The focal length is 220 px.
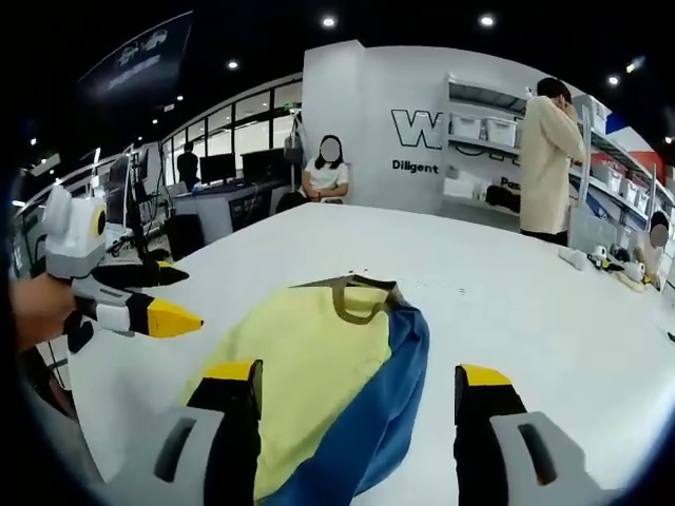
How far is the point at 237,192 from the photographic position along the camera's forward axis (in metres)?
1.868

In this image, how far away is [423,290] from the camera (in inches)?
15.75

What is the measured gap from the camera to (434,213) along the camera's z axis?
7.935 feet

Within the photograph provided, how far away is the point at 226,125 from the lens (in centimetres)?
323.5

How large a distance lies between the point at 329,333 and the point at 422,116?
8.434ft

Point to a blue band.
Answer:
(384,406)

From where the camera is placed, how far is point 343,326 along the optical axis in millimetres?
308

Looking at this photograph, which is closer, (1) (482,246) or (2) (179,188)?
(1) (482,246)

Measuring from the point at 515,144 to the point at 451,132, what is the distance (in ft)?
1.987

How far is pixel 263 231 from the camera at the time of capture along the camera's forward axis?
0.703 meters

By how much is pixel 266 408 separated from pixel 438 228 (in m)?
0.748

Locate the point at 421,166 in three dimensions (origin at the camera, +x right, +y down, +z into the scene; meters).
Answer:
(0.789, -1.101, 2.256)

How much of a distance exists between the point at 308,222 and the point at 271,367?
0.618m

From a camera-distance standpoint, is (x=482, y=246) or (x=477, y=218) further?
(x=477, y=218)

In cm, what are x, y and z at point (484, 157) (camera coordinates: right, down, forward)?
(146.5, -116.7, 192.9)

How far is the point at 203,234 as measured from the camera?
2052 mm

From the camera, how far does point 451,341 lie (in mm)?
282

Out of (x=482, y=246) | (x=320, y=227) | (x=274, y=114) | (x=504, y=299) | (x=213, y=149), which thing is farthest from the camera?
(x=213, y=149)
